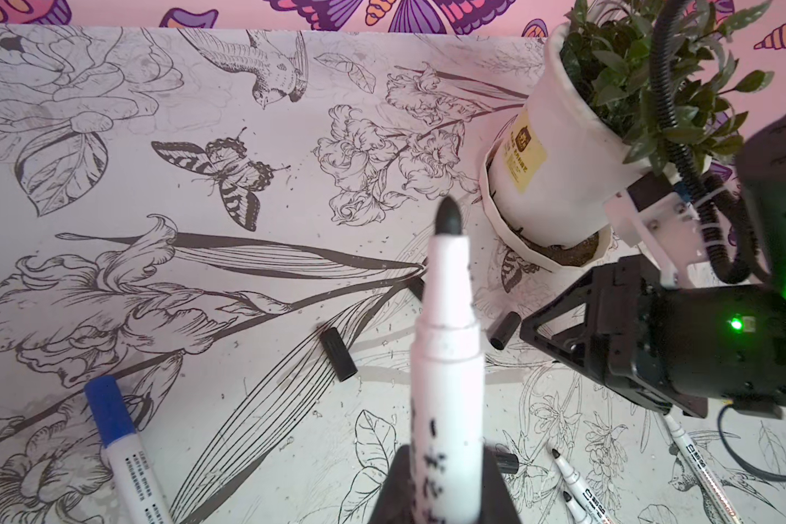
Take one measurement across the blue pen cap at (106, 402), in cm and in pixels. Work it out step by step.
Actual span ~ 3.3 cm
Edges: (98, 378), (119, 438)
Apparent span = sqrt((119 - 98)**2 + (438 - 378)**2) = 64 px
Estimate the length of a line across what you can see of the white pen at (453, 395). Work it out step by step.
Actual span ~ 1.2 cm
Edges: (411, 395), (483, 395)
Apparent span = 483 - 411 = 72 px
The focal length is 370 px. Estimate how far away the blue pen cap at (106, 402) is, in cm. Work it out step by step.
Depth = focal length * actual span / apparent span = 370 * 3.3 / 64 = 19.1 cm
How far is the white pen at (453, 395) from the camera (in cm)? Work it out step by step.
Depth = focal length * actual span / apparent span = 370 * 1.2 / 72 = 6.2 cm
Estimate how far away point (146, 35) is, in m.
0.319
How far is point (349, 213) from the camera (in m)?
0.322
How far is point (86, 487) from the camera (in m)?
0.190
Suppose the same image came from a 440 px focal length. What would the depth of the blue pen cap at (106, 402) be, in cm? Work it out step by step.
Depth = focal length * actual span / apparent span = 440 * 3.3 / 64 = 22.7 cm
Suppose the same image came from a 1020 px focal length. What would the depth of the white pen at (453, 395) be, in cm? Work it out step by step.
Depth = focal length * actual span / apparent span = 1020 * 1.2 / 72 = 17.0 cm
